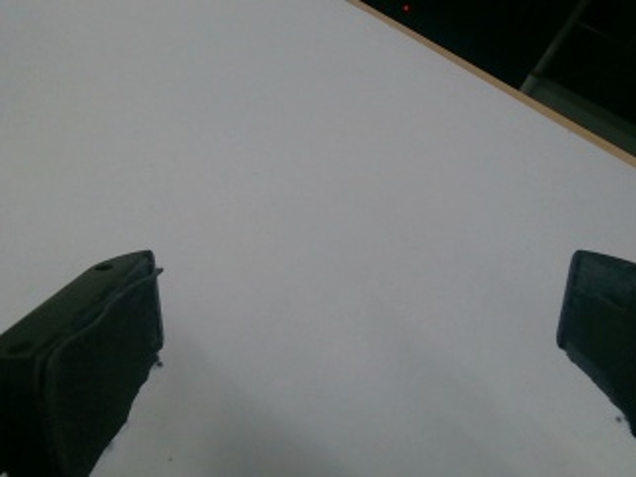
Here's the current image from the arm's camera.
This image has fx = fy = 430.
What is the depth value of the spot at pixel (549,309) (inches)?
Approximately 8 inches.
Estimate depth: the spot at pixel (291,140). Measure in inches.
About 9 inches.
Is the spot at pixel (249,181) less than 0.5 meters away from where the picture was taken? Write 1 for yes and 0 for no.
1
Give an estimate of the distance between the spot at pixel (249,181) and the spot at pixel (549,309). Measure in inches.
Roughly 6 inches.
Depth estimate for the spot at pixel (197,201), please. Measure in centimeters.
18 centimeters, roughly.
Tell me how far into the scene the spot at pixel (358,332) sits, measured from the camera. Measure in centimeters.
The depth is 16 centimeters.
